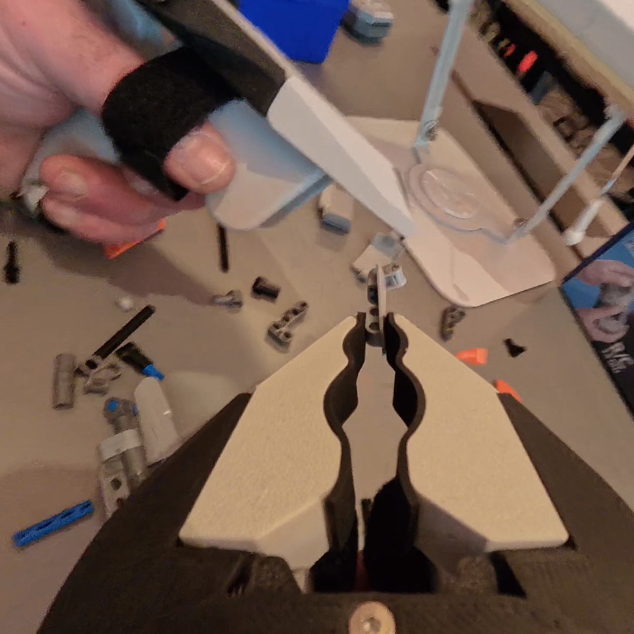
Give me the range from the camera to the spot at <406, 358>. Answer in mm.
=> Depth: 105 millimetres.
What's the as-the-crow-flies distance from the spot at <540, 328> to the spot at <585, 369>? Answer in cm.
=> Around 5.1 centimetres.
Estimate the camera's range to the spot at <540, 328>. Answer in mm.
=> Its depth is about 313 millimetres.
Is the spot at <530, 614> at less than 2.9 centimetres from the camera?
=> no
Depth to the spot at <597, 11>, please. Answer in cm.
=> Looks like 20.5 centimetres.
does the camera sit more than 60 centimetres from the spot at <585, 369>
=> no
